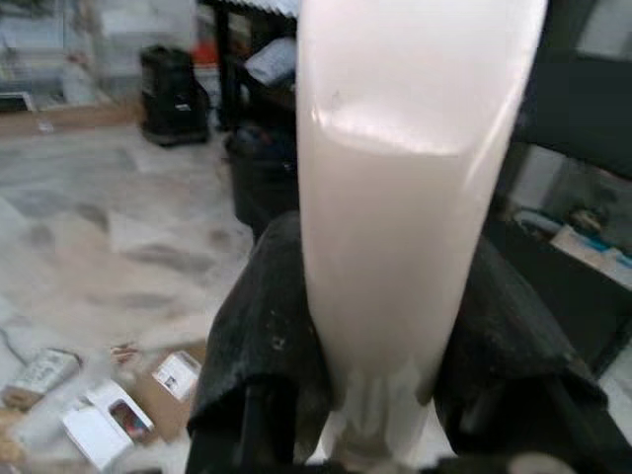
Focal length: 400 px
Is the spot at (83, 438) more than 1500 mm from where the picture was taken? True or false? False
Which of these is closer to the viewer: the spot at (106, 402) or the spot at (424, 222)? The spot at (424, 222).
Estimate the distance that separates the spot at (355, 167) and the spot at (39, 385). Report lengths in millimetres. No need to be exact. Around 1013 mm, point to point.
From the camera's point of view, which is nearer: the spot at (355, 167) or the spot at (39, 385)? The spot at (355, 167) sits closer.
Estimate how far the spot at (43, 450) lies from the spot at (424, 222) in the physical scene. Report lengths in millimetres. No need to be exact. The distance is about 971 mm.
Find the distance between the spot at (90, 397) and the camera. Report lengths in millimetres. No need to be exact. Estimated at 804 mm.
